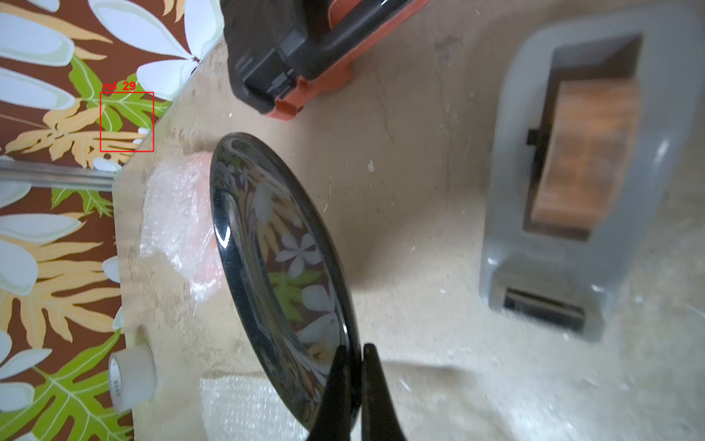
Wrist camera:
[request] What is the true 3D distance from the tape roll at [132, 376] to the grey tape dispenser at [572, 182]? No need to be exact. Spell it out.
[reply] six hundred thirty-five millimetres
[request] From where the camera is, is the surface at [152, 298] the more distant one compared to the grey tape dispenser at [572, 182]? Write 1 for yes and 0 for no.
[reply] 1
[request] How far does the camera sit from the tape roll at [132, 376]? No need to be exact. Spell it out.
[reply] four hundred thirty-three millimetres
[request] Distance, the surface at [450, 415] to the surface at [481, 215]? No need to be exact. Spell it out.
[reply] one hundred twenty-two millimetres
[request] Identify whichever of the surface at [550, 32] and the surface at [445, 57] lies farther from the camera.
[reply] the surface at [445, 57]
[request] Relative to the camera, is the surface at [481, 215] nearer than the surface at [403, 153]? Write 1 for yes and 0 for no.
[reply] 1
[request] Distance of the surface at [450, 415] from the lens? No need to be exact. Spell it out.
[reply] one hundred fifty-nine millimetres
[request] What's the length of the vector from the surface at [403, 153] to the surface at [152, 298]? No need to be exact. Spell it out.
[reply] five hundred twenty-three millimetres
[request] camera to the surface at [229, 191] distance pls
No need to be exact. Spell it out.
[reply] one hundred fifty millimetres
